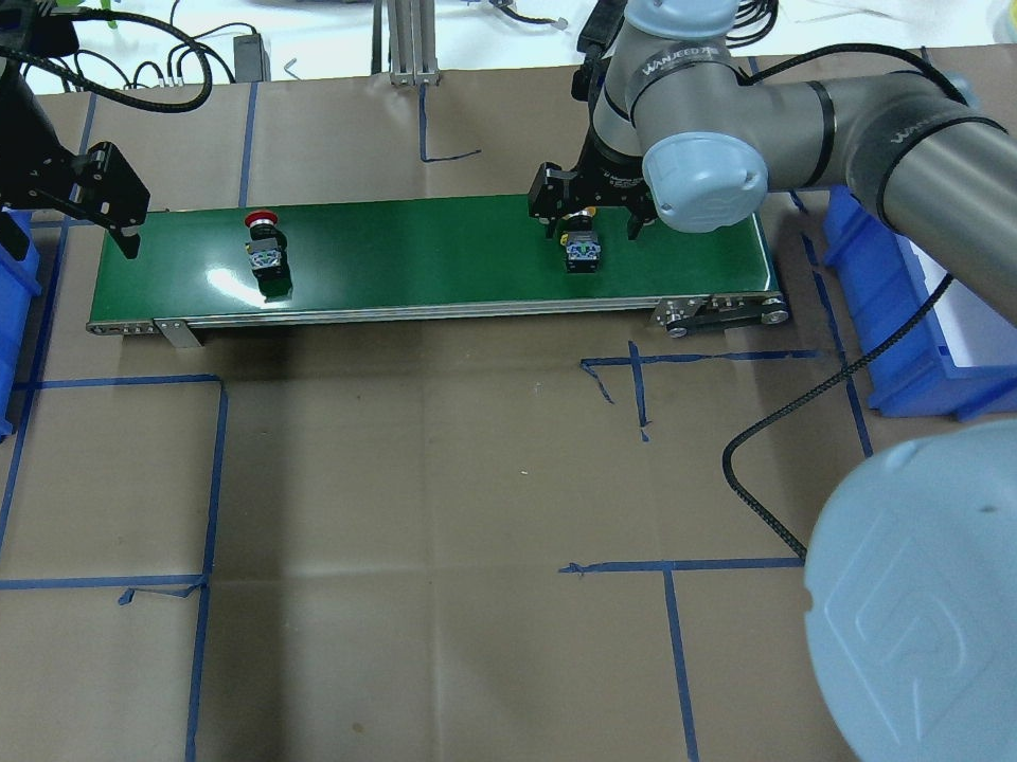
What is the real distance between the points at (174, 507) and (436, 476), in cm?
29.8
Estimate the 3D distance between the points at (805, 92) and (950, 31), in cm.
94.2
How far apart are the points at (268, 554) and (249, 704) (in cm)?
14.9
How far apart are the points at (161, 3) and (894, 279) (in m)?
1.208
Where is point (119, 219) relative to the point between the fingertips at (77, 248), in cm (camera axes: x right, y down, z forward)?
5.3, -1.2, -5.0
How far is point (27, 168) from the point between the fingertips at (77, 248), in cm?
12.4
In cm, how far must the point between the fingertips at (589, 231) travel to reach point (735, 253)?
17.4
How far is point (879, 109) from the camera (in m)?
0.489
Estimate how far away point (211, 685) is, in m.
0.749
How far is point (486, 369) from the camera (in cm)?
87.9
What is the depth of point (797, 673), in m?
0.726
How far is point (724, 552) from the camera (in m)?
0.775
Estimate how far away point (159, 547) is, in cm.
81.2
